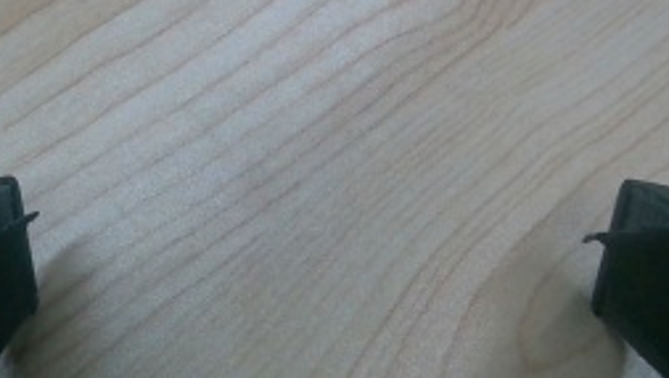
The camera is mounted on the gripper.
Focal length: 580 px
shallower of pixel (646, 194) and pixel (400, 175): Pixel (646, 194)
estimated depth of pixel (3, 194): 8 cm
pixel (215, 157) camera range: 11 cm
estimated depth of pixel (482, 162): 12 cm
